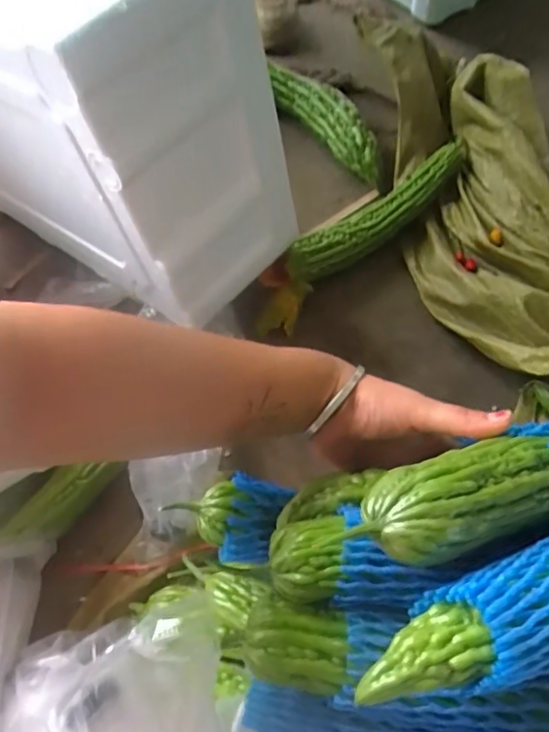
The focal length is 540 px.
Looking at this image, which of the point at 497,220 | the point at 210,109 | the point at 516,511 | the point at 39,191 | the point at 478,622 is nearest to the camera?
the point at 478,622

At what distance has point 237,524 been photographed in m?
0.36

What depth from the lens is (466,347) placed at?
569mm

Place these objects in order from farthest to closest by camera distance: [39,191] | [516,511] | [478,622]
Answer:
[39,191]
[516,511]
[478,622]

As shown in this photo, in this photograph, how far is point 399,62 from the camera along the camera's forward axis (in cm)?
64.6

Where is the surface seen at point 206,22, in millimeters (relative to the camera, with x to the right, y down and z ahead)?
(-42, -215, 342)

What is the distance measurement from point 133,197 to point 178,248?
6.8 centimetres

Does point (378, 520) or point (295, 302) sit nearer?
point (378, 520)

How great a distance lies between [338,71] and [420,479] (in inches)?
27.11

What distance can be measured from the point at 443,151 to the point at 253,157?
0.918ft

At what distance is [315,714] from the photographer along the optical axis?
1.052 feet

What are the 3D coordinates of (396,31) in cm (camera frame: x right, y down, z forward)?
(14.7, -40.2, 65.6)

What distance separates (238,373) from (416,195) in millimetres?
401

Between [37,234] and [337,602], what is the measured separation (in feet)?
1.67

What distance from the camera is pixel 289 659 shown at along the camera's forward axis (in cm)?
30.2

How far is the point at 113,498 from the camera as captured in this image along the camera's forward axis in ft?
1.60

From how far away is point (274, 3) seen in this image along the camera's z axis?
803 mm

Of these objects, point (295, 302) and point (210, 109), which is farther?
point (295, 302)

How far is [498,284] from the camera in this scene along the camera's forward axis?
0.53 meters

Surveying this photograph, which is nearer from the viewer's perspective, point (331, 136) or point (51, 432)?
point (51, 432)

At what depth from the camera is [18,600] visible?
41.6 cm

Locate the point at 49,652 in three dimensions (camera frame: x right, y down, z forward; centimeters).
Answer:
(-16.8, 21.4, 40.7)

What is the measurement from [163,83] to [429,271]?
35.1 centimetres
